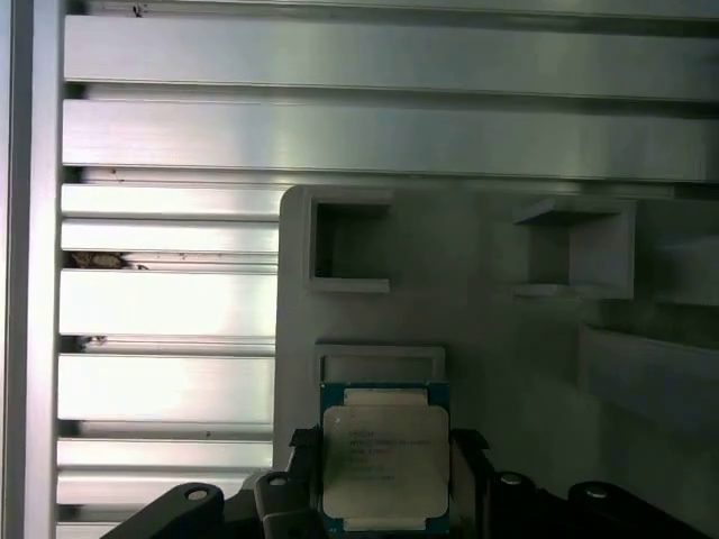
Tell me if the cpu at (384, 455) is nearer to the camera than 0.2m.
yep
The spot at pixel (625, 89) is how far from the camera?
0.21m
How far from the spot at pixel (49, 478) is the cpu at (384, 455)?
0.17m
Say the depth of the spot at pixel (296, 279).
0.20m
